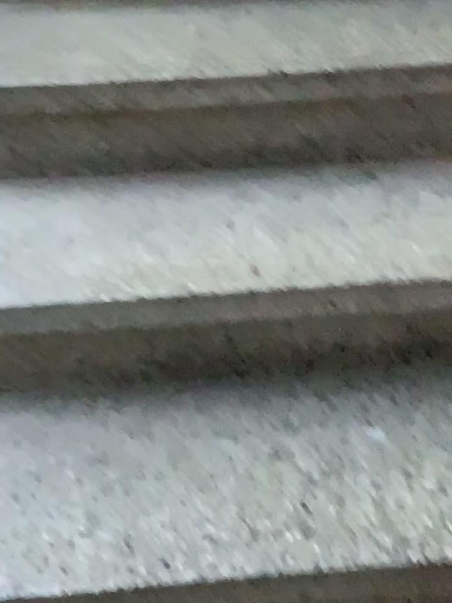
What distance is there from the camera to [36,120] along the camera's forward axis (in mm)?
1468

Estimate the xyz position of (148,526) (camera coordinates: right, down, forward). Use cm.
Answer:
(-9, 25, 114)

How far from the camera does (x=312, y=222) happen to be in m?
1.35

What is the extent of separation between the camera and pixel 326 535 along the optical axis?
1.10m

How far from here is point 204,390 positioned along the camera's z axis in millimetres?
1345

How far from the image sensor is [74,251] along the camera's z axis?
1.34 metres

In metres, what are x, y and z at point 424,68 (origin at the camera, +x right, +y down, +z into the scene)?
(0.28, -0.33, 1.42)

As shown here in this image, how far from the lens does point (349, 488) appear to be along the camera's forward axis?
1153mm

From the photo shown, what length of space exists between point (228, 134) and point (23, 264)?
36cm

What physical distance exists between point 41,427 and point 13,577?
26 cm

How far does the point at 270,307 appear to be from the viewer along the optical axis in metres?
1.25

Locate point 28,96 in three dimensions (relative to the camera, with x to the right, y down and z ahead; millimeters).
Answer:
(-276, -286, 1429)

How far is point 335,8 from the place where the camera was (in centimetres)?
160

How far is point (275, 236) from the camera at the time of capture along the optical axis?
134cm
